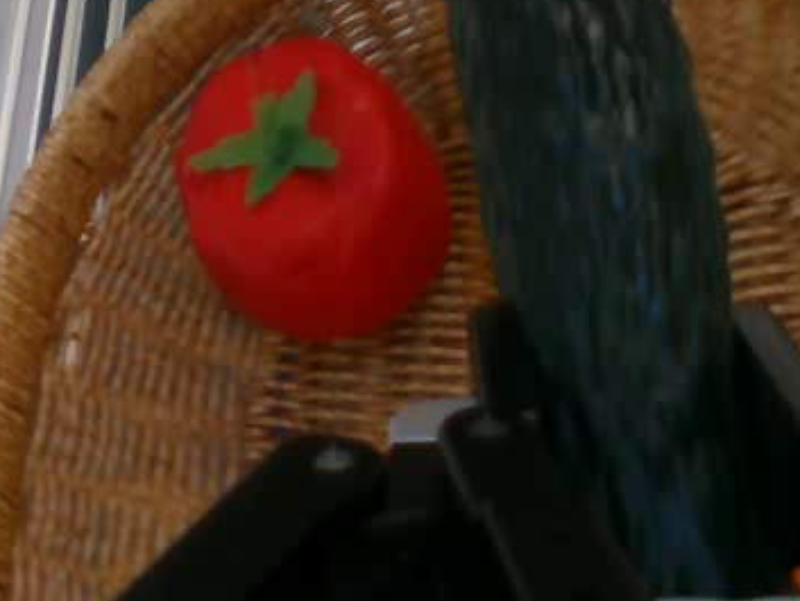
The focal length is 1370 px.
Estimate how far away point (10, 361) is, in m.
0.365
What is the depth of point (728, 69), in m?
0.364
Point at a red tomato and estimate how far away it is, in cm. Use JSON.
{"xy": [309, 184], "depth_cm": 34.3}
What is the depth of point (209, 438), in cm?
38.6
